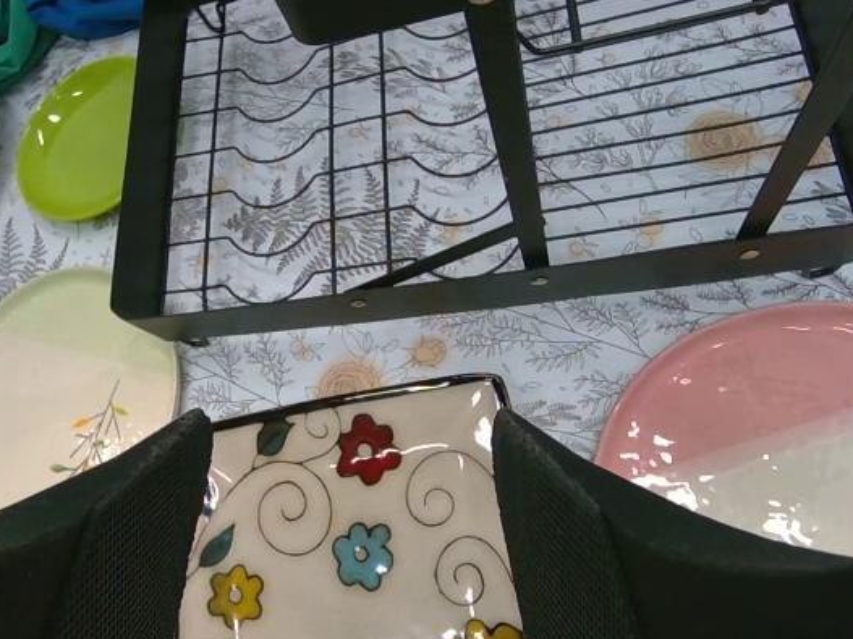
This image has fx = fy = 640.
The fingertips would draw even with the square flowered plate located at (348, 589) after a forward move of 4 centimetres.
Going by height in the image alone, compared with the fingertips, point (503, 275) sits higher.
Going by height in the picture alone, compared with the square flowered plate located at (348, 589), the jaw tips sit higher.
